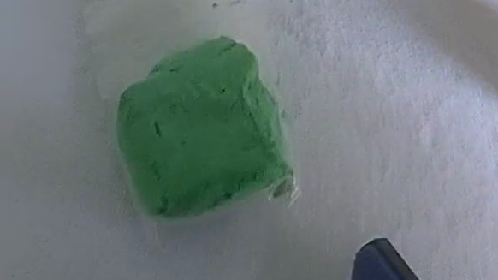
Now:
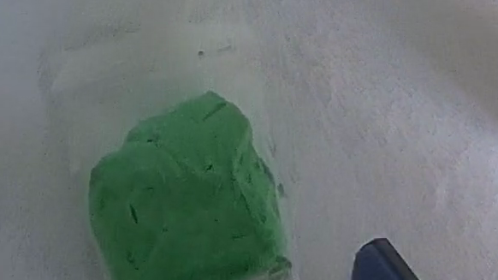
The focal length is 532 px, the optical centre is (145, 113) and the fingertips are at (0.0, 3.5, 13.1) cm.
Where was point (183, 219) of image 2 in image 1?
[200, 132]
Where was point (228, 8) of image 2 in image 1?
out of view
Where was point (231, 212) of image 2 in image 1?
[241, 128]
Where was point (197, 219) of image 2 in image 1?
[212, 133]
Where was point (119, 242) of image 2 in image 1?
[143, 154]
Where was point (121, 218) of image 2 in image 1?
[146, 133]
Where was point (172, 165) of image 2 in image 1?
[191, 89]
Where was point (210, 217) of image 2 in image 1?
[224, 131]
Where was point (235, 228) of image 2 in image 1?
[245, 141]
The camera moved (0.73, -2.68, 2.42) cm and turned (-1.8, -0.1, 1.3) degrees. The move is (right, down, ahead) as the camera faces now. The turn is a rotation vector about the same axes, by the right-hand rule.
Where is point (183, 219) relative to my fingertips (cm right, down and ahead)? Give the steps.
Same point in image 1: (200, 132)
Lens distortion: small
Corrected for the turn = (200, 132) rotated by (1.8, 0.1, -1.3) degrees = (201, 114)
Disparity in y = 114 − 219 = -105 px
Pixels from centre = 114 − 113 = 1 px
Depth = (focal length × move down − pixels from centre × move ahead) ÷ disparity = (532 × (-2.68) − 1 × 2.42) ÷ (-105) = (-1425.76 − 2.42) ÷ (-105) = -1428.18 ÷ (-105) = 13.6 cm
Right of the camera = (x − centre x) × depth ÷ focal length = (183 − 145) × 13.6 ÷ 532 = 1.0 cm
Down from the camera = (y − centre y) × depth ÷ focal length = (219 − 113) × 13.6 ÷ 532 = 2.7 cm
Offset = (right, down, depth) − fingertips = (1.0, 2.7, 13.6) − (0.0, 3.5, 13.1) = (1.0, -0.8, 0.5) cm
Between the fingers? maybe
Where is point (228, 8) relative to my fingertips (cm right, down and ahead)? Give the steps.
Same point in image 1: out of view, so can't triangulate
Depth ≈ 17.3 cm
Right of the camera = (x − centre x) × depth ÷ focal length = (228 − 145) × 17.3 ÷ 532 = 2.7 cm
Down from the camera = (y − centre y) × depth ÷ focal length = (8 − 113) × 17.3 ÷ 532 = -3.4 cm
Offset = (right, down, depth) − fingertips = (2.7, -3.4, 17.3) − (0.0, 3.5, 13.1) = (2.7, -6.9, 4.2) cm
Between the fingers? no
